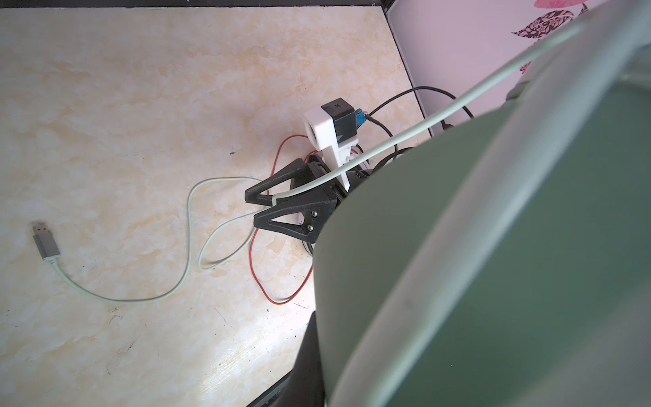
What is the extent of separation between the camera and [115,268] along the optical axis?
1.160 feet

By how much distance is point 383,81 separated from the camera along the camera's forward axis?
65.8cm

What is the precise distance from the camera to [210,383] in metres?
0.384

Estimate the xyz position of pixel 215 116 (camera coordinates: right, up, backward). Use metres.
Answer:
(-0.225, 0.143, -0.449)

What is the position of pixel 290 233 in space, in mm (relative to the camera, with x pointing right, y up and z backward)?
(-44, -43, -262)

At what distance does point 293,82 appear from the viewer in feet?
1.752

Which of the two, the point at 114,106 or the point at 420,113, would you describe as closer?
the point at 114,106

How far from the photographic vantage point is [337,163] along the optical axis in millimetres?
251

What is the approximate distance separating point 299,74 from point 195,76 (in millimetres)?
222

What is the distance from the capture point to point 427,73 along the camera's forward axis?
2.363ft

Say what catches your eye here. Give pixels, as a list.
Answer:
- USB plug (45,239)

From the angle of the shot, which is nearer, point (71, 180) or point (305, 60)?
point (71, 180)

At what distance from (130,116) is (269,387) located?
51.5 cm

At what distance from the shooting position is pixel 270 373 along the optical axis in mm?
424

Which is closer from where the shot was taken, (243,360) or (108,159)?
(108,159)

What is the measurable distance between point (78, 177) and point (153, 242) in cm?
14.0

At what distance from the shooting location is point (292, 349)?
1.466ft

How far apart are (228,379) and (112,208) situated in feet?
1.079
